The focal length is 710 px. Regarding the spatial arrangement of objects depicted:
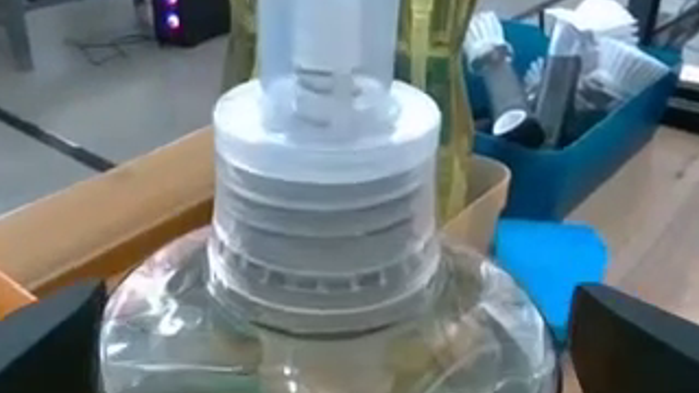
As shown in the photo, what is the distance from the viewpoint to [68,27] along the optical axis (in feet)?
12.742

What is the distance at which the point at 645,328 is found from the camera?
9.1 centimetres

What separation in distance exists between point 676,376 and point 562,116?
1.562ft

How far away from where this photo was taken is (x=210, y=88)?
3120 millimetres

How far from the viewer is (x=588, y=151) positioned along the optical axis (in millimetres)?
498

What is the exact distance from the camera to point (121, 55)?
11.467 ft

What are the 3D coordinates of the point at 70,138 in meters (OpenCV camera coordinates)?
(-1.073, -0.222, 2.634)

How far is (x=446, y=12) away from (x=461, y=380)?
27.9cm

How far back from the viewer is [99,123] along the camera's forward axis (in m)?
2.768

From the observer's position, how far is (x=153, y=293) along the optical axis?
10.0 centimetres

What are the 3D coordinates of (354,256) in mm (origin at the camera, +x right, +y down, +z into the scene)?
(0, 7, 88)

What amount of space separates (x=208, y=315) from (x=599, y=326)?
5.4 centimetres

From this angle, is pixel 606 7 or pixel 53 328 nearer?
pixel 53 328

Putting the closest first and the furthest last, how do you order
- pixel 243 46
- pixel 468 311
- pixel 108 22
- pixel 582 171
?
pixel 468 311
pixel 243 46
pixel 582 171
pixel 108 22

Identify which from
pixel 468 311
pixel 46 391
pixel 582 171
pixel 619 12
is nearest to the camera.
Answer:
pixel 46 391

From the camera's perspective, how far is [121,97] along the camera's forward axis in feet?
9.861

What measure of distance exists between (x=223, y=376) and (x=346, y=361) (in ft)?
0.052

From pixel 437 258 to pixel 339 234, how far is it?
2.0 centimetres

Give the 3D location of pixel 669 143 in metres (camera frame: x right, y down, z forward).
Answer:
(0.281, -0.047, 0.650)

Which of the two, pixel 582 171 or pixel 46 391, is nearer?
pixel 46 391

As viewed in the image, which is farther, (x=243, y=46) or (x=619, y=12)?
(x=619, y=12)

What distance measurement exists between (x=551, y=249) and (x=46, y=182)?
220.5cm

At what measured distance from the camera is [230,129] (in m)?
0.086
